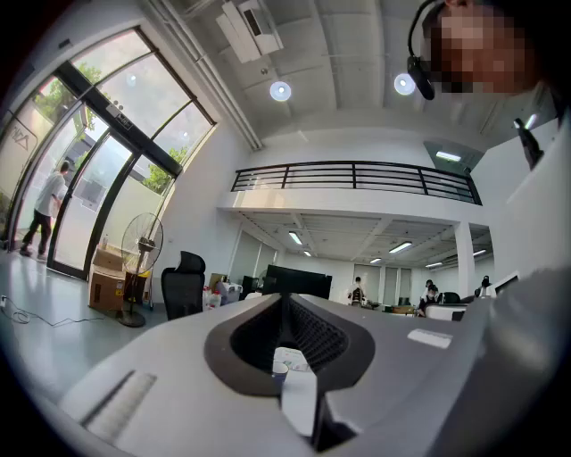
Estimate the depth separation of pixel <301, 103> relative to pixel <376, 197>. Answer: Roughly 1.12 m
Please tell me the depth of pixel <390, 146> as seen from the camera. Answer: Roughly 2.41 m
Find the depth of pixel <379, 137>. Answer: Roughly 2.59 m
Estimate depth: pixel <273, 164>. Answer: Roughly 3.43 m
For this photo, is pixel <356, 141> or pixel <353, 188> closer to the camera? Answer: Pixel <353, 188>
